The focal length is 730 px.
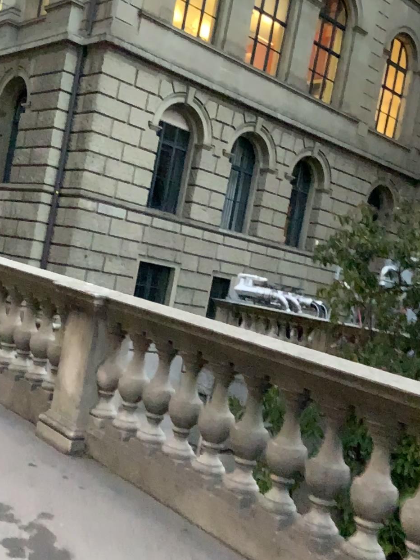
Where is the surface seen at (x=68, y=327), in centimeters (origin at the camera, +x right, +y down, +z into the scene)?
(-93, 32, 475)

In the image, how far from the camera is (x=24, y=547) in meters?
3.18

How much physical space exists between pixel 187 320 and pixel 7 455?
1.43m

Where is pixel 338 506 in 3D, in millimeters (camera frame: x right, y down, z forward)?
(599, 1057, 3406)

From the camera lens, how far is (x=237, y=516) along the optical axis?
142 inches

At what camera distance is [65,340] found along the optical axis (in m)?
4.77

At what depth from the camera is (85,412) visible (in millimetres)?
4629

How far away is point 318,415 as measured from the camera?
3.47 meters

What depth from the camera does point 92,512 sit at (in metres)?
3.72

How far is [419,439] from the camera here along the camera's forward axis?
3.03 metres

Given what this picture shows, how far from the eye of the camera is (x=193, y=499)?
12.5 feet

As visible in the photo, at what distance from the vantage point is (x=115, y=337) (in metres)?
4.55

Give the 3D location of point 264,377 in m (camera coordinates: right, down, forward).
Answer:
(0.28, 0.50, 3.72)
